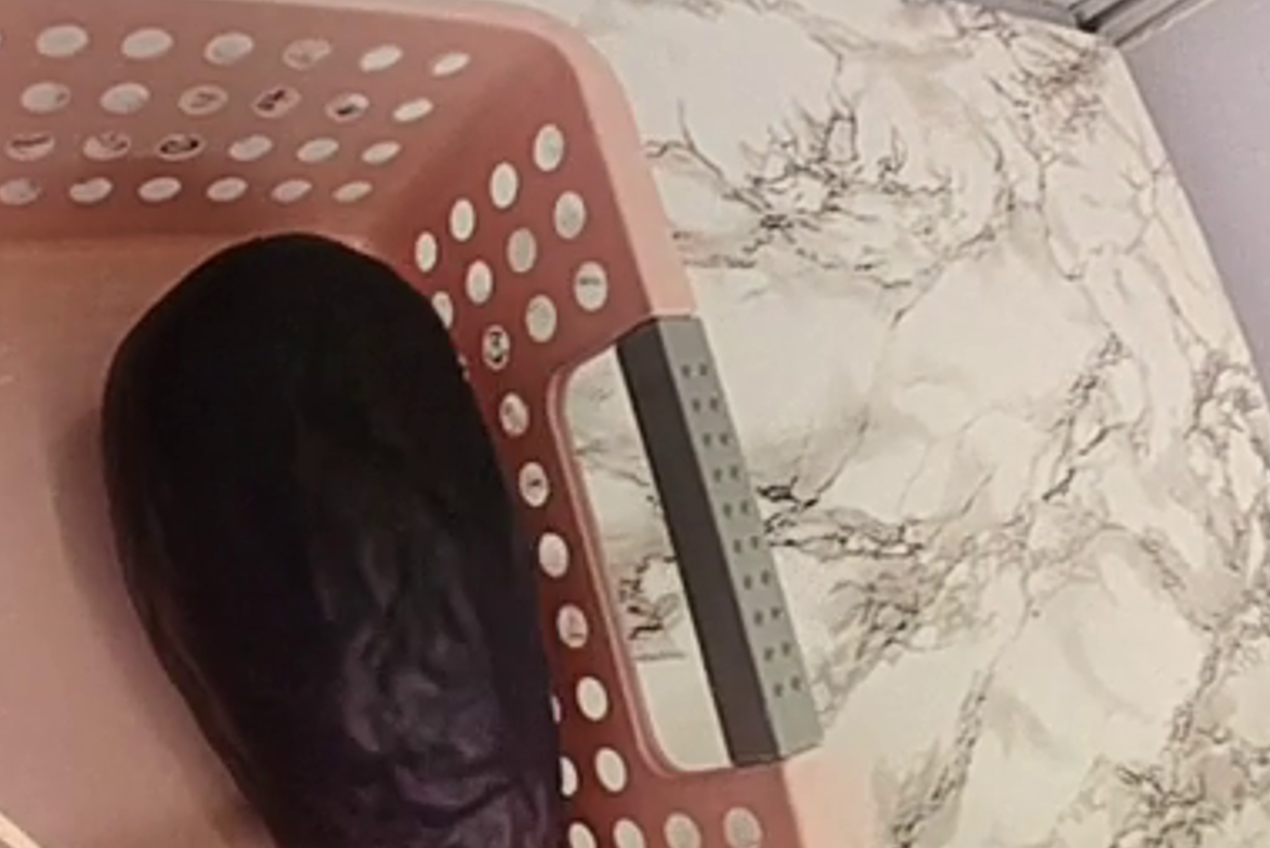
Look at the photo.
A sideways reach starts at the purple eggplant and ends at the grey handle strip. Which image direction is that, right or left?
right
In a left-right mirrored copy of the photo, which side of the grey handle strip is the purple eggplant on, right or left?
right
